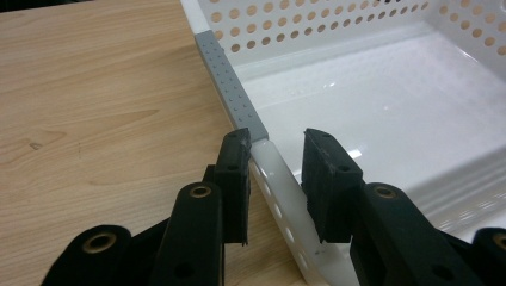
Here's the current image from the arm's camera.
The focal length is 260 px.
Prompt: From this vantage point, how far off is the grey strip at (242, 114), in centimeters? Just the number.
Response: 11

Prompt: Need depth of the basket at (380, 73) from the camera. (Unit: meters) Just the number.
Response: 0.25

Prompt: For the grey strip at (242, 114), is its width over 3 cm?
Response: no

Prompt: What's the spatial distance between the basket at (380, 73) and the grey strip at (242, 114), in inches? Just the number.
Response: 8

